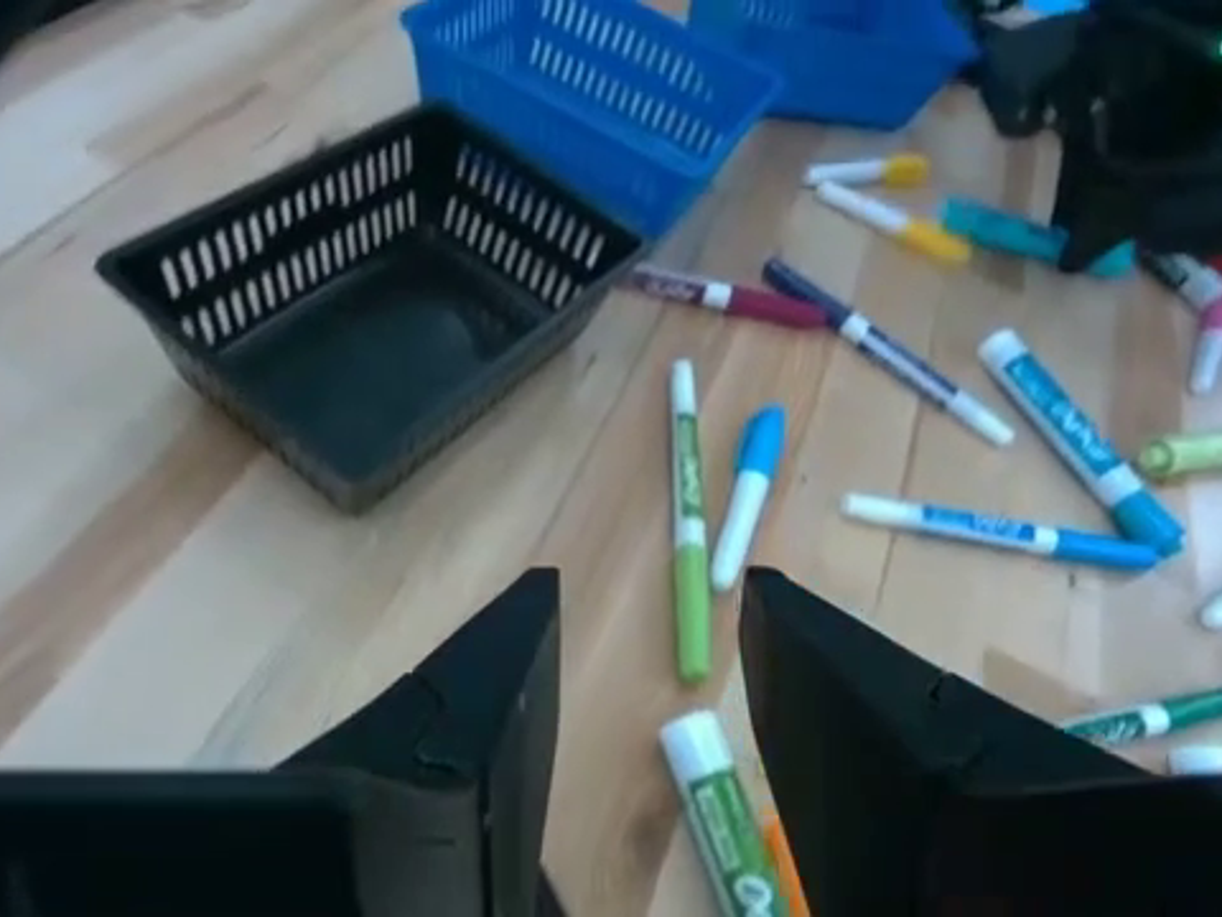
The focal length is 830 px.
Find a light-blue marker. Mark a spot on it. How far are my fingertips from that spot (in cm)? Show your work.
Where the fingertips would meet: at (657, 611), depth ≈ 11.0 cm
Light-blue marker: at (1144, 520), depth ≈ 34.0 cm
Ahead = object depth - fingertip depth = 34.0 - 11.0 = 23.0 cm
Right of the fingertips ≈ 22.4 cm
Down from the fingertips ≈ 0.3 cm
Distance = √(ahead² + right² + down²) = √(23.0² + 22.4² + 0.3²) = 32.1 cm
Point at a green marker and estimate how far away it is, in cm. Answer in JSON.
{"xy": [686, 419], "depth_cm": 32.2}
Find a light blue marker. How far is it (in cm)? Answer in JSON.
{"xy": [1009, 533], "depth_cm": 32.5}
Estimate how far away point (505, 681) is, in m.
0.073
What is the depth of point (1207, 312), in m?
0.459
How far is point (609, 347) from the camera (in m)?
0.349
